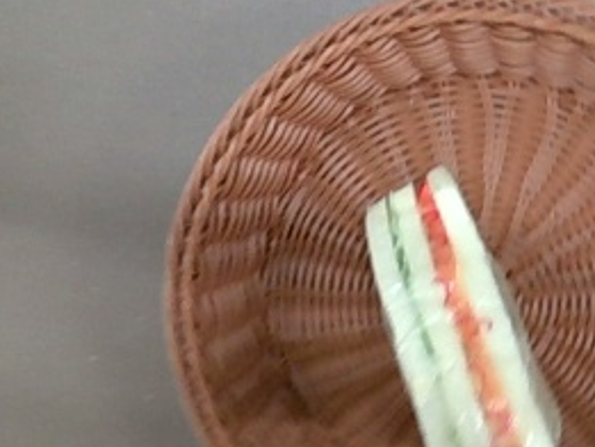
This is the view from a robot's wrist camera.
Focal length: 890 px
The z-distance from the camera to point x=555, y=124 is 0.418 metres.
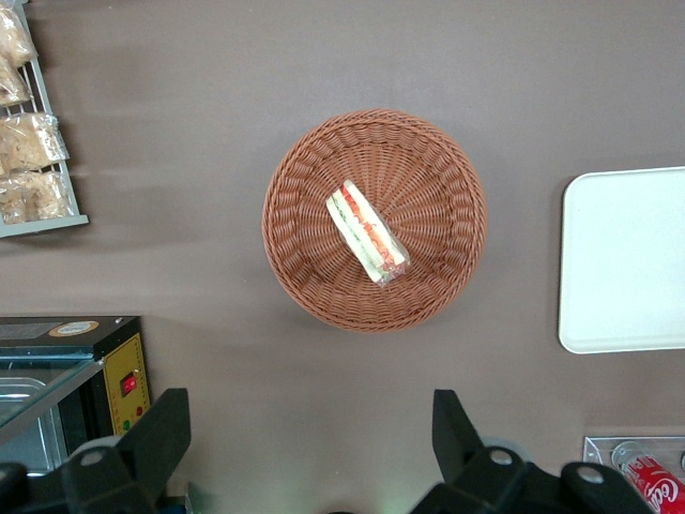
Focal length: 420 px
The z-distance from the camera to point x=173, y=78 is 0.568 metres.
